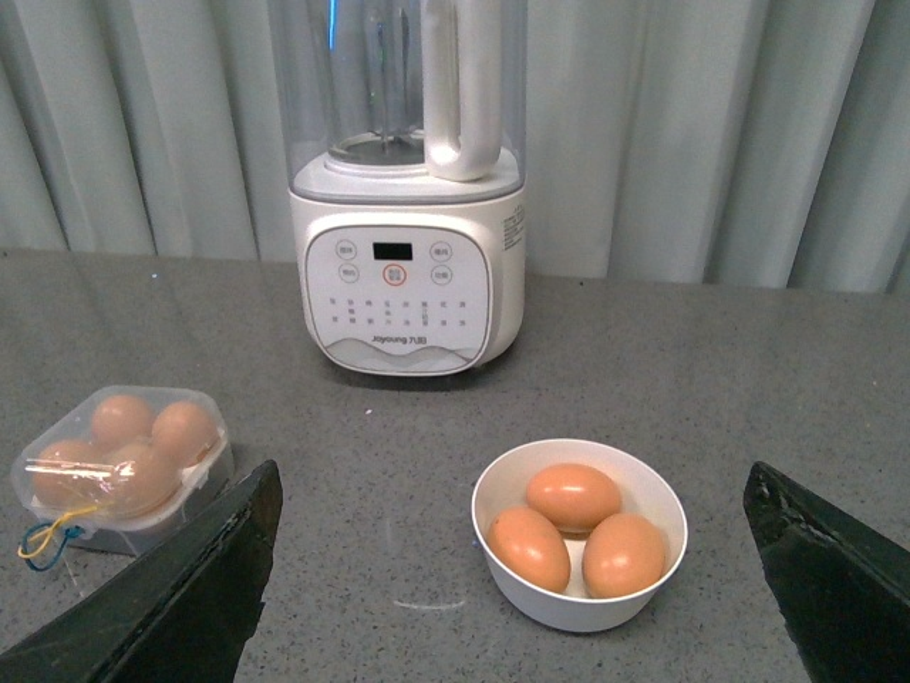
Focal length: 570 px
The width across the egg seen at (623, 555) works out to 43 mm.
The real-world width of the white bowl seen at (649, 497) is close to 116 mm.
